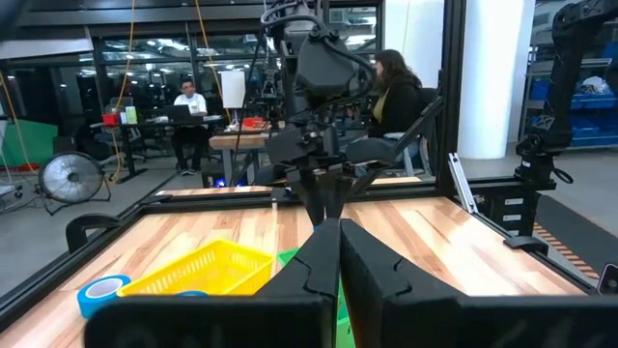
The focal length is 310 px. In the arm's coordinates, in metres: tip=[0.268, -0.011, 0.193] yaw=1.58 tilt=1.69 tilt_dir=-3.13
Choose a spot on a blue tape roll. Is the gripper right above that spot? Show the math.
Blue tape roll: at (98, 294)
Spot straight below the gripper: below the picture
Gap right in the picture ≈ -0.295 m
Gap up in the picture ≈ 0.249 m
Picture right, in the arm's axes = (cos(yaw), sin(yaw)) = (cos(1.58), sin(1.58)) = (-0.009, 1.000)
Picture up, in the arm's axes = (-sin(yaw), cos(yaw)) = (-1.000, -0.009)
Move = gap right × picture right + gap up × picture up = -0.295 × (-0.009, 1.000) + 0.249 × (-1.000, -0.009) = (-0.246, -0.297) m
New position = tip + move = (0.268, -0.011) + (-0.246, -0.297) = (0.022, -0.308) m
Distance to move = √((-0.246)² + (-0.297)²) = 0.386 m
Lined up (within 0.02 m)? 0.386 ≥ 0.02, so no
